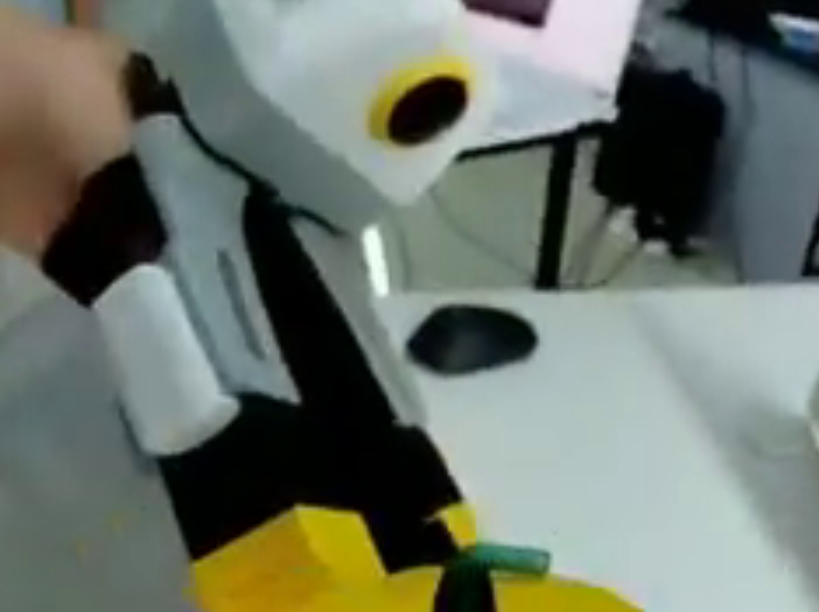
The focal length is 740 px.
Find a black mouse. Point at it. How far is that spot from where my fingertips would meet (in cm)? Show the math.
Where the fingertips would meet: pixel (523, 524), depth ≈ 12.8 cm
Black mouse: pixel (460, 337), depth ≈ 54.3 cm
Ahead = object depth - fingertip depth = 54.3 - 12.8 = 41.5 cm
Right of the fingertips ≈ -1.2 cm
Down from the fingertips ≈ 3.0 cm
Distance = √(ahead² + right² + down²) = √(41.5² + (-1.2)² + 3.0²) = 41.6 cm
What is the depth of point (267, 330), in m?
0.145
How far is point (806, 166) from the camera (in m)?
2.271
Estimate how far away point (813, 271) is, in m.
2.390
